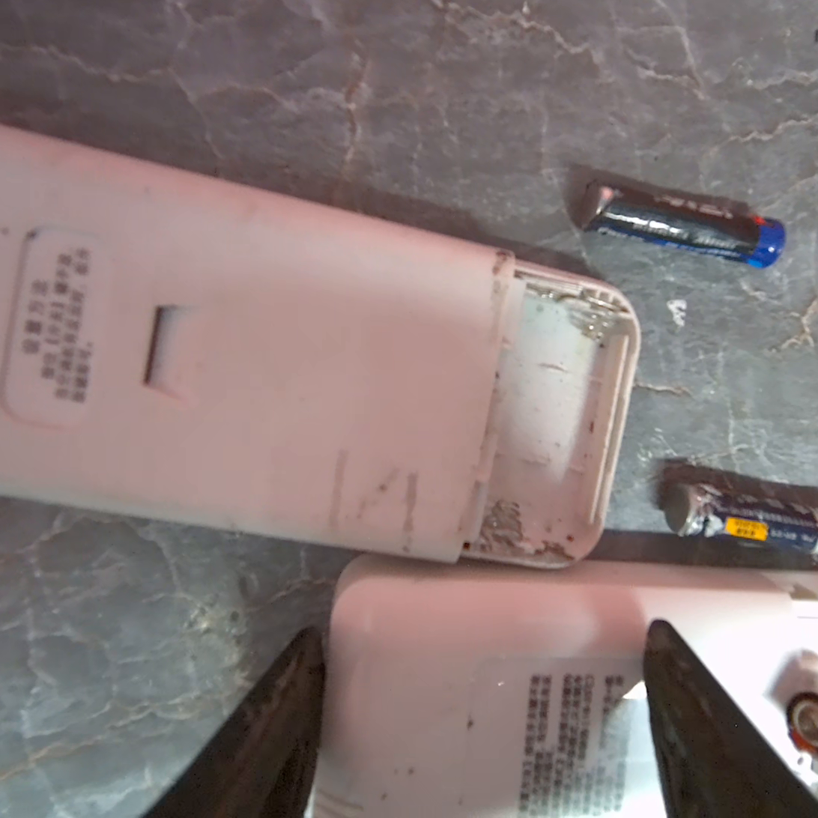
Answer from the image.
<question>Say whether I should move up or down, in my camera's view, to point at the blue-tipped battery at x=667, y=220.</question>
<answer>up</answer>
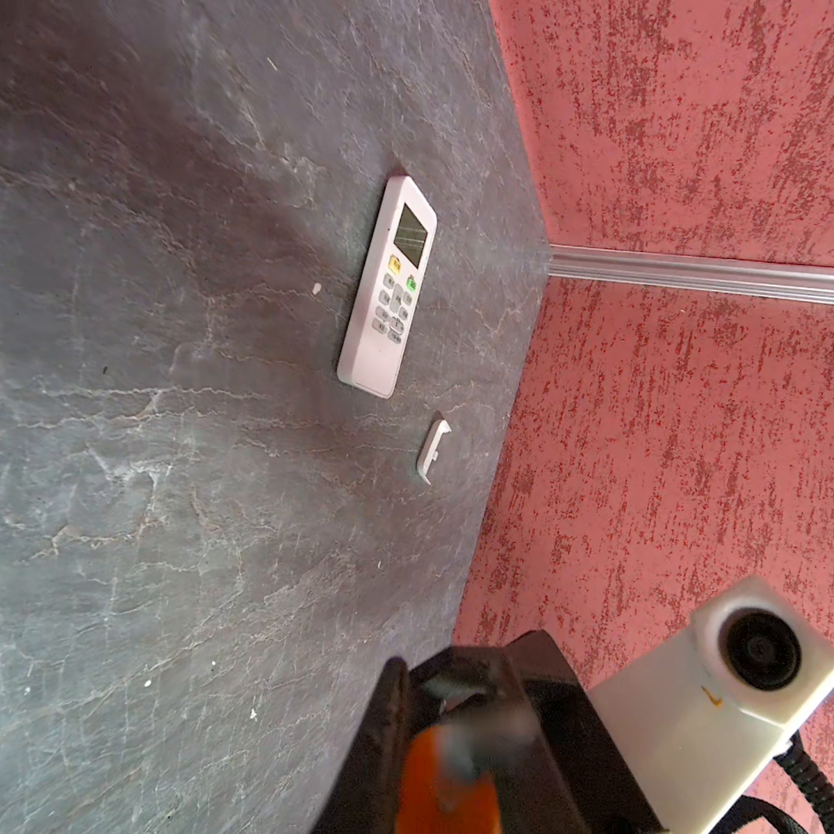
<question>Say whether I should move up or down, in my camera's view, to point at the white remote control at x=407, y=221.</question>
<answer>up</answer>
